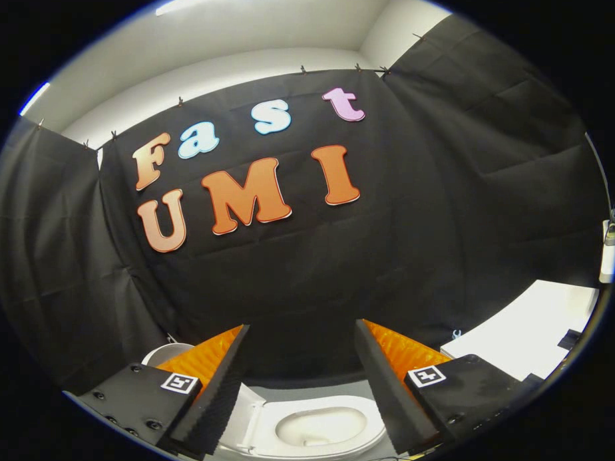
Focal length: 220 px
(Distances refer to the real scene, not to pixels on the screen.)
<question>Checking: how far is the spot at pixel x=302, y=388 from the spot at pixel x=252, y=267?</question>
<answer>Just about 96.7 centimeters.</answer>
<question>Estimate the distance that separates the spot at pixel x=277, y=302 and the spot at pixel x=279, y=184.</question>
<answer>Roughly 66.1 centimeters in a straight line.</answer>
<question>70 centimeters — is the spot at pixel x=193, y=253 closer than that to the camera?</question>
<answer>no</answer>
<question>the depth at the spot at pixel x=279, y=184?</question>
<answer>I'd estimate 103.6 centimeters.</answer>
